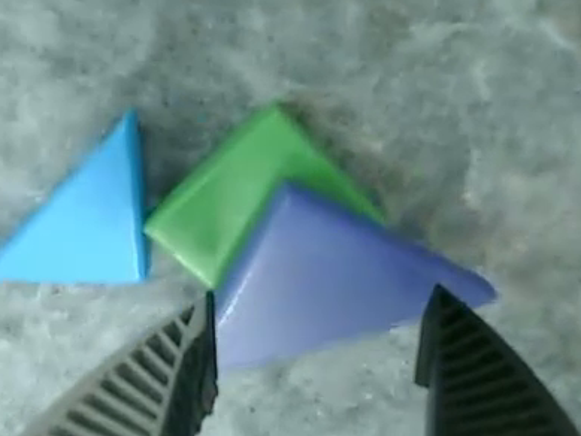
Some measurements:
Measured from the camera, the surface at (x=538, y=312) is 15 cm away.
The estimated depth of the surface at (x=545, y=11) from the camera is 12 cm.
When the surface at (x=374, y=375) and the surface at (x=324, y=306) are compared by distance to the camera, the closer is the surface at (x=324, y=306).
